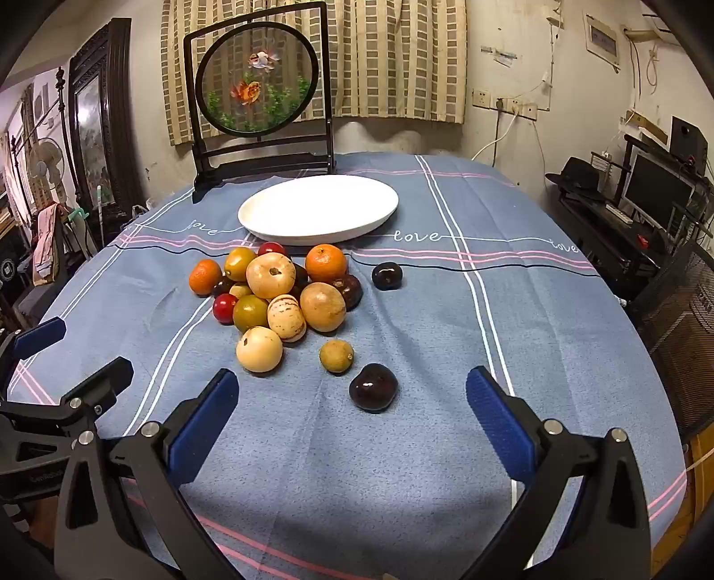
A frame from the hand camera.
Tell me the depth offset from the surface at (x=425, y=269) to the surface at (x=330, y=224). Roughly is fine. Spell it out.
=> Nine centimetres.
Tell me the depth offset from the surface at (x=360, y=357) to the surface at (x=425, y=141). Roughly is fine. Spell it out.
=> Eighty-six centimetres.
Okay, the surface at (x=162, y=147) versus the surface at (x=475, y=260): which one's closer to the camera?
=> The surface at (x=475, y=260).
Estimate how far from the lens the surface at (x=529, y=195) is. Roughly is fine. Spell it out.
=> One hundred thirteen centimetres.
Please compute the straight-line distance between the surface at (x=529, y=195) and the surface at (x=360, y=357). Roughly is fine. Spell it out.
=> One hundred thirty-eight centimetres.
